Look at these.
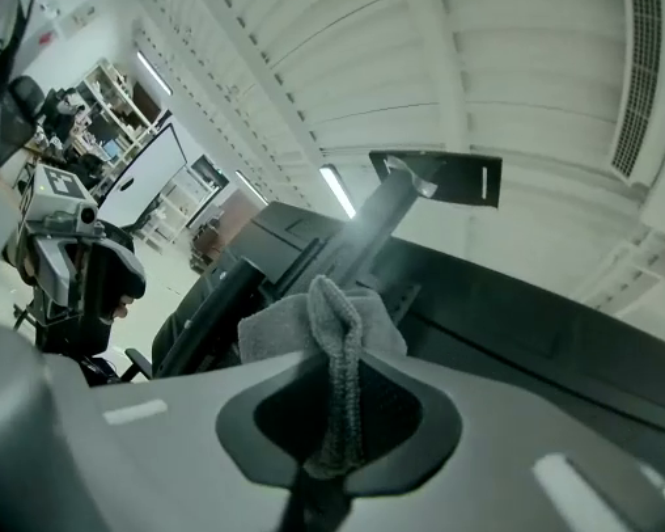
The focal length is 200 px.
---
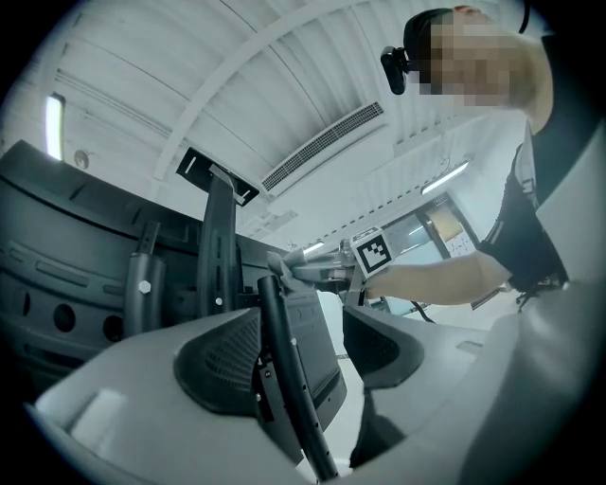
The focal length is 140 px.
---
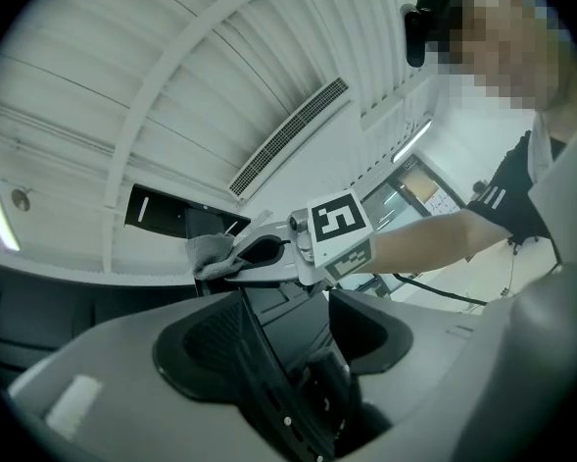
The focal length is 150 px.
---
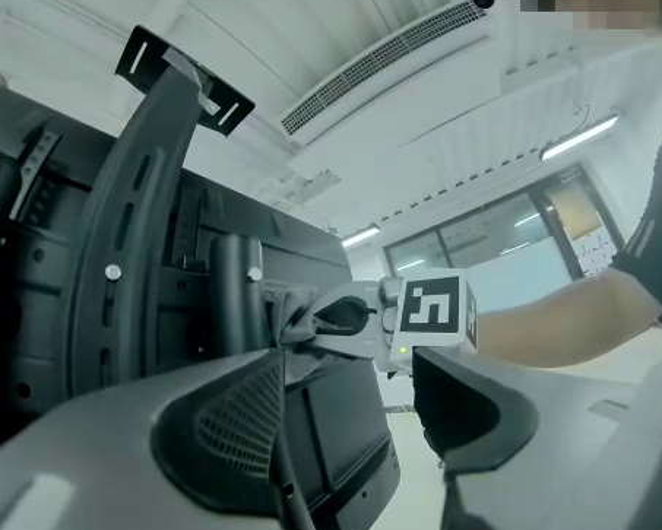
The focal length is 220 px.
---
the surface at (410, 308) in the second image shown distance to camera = 2.549 m
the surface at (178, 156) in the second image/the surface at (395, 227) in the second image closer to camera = the surface at (178, 156) in the second image
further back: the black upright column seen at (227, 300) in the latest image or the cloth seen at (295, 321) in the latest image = the cloth
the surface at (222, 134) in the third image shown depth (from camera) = 1.061 m
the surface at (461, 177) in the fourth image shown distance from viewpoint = 2.673 m
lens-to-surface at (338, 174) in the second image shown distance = 1.526 m
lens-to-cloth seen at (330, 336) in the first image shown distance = 0.097 m
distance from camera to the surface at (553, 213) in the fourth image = 2.342 m
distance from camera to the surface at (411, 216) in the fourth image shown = 3.350 m
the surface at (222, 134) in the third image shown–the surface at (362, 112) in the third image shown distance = 1.787 m
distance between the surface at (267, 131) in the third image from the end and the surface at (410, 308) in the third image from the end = 3.998 m
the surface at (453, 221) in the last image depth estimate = 3.323 m
